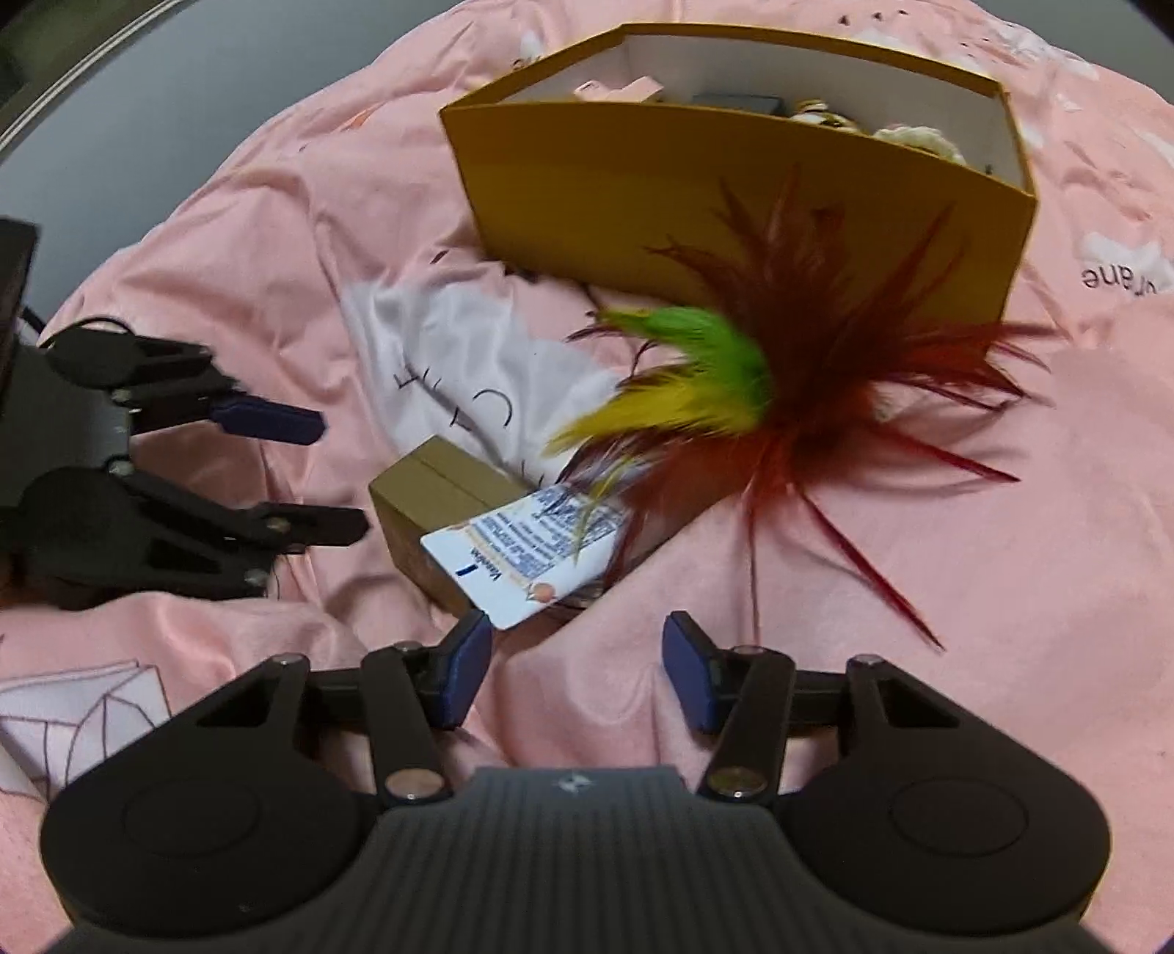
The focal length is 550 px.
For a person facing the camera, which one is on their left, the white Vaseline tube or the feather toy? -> the feather toy
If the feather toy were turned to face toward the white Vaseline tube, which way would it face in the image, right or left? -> left
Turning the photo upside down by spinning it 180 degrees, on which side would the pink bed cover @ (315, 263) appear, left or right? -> right
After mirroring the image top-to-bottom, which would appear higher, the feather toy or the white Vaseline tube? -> the white Vaseline tube
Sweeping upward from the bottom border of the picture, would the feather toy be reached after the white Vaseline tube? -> yes
